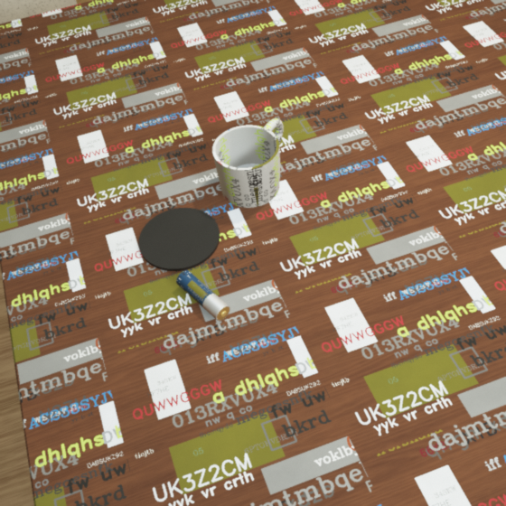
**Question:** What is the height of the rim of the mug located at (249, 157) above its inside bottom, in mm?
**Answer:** around 54 mm

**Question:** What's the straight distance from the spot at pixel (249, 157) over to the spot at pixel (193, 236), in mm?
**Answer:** around 126 mm

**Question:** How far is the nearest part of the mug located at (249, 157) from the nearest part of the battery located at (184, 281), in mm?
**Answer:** around 111 mm

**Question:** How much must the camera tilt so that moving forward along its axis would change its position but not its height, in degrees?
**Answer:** around 50°

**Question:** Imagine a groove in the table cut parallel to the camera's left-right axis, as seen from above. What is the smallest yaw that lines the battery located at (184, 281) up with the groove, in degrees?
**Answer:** around 48°

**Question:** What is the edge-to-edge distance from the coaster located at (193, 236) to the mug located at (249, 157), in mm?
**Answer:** around 31 mm

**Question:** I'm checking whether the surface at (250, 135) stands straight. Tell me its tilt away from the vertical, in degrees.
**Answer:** around 2°

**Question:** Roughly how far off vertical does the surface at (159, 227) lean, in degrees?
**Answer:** around 90°

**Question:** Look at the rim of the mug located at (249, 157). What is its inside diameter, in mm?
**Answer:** around 68 mm

